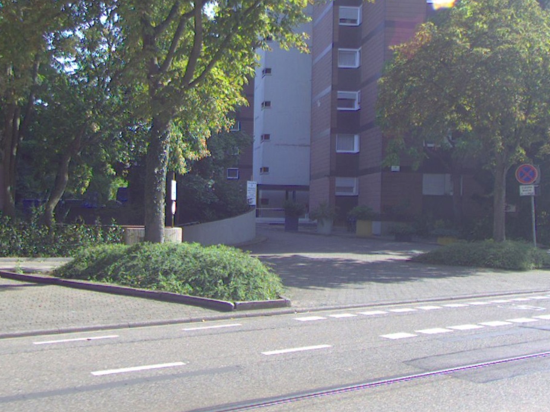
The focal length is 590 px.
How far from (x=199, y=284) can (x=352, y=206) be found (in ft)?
78.5

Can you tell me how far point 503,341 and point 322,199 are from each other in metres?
28.9

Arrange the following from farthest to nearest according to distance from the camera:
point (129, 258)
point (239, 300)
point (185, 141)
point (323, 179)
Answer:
1. point (323, 179)
2. point (185, 141)
3. point (129, 258)
4. point (239, 300)

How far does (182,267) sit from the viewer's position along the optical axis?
11.0 m

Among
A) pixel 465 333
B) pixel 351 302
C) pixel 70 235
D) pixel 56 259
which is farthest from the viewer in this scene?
pixel 70 235

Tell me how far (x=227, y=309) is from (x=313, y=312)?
1332 millimetres

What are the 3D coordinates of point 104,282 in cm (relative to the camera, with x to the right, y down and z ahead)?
(-320, 138, 1080)

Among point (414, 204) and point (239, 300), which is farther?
point (414, 204)

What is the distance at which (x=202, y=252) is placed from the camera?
11405 mm

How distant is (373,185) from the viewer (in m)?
36.9

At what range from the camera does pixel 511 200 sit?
3130 centimetres

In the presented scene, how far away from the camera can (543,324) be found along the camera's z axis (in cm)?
874

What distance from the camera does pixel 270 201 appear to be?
51982 mm

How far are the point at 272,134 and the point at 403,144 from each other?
22.9 m

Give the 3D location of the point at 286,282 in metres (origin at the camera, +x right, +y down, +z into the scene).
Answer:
(0.20, 1.53, 12.47)

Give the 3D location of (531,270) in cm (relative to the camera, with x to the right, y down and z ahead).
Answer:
(681, 167, 1687)

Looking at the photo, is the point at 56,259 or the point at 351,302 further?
the point at 56,259

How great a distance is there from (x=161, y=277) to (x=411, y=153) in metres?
28.1

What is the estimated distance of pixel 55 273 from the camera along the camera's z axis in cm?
1160

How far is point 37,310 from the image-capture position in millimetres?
8236

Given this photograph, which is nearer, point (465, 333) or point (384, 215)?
point (465, 333)

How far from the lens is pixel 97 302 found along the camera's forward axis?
924cm

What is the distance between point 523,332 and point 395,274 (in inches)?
255
